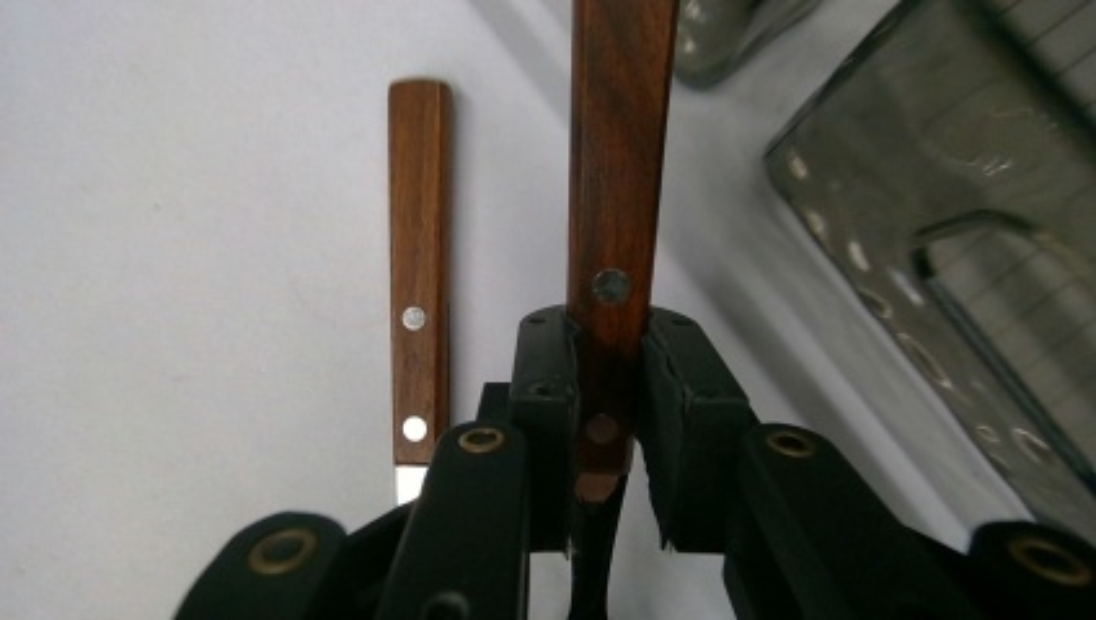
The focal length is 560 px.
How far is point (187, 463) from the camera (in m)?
0.149
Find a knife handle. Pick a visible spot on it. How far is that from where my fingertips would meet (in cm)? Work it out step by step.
Where the fingertips would meet: pixel (592, 343), depth ≈ 11.2 cm
Knife handle: pixel (420, 96), depth ≈ 14.2 cm
Ahead = object depth - fingertip depth = 14.2 - 11.2 = 3.0 cm
Right of the fingertips ≈ -4.1 cm
Down from the fingertips ≈ -6.1 cm
Straight-line distance = √(ahead² + right² + down²) = √(3.0² + (-4.1)² + (-6.1)²) = 7.9 cm
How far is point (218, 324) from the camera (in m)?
0.151
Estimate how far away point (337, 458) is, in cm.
14.6
